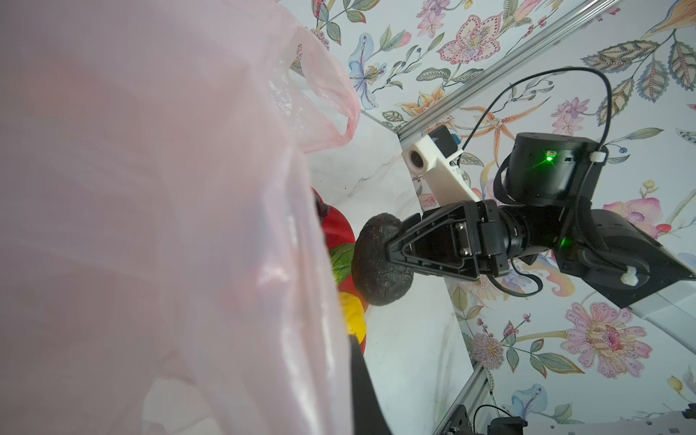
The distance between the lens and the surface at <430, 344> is 54.6cm.
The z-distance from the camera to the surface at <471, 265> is 20.5cm.
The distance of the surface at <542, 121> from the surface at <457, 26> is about 33.4cm.
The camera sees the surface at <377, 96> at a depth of 74.3cm.
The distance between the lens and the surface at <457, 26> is 59.5cm.
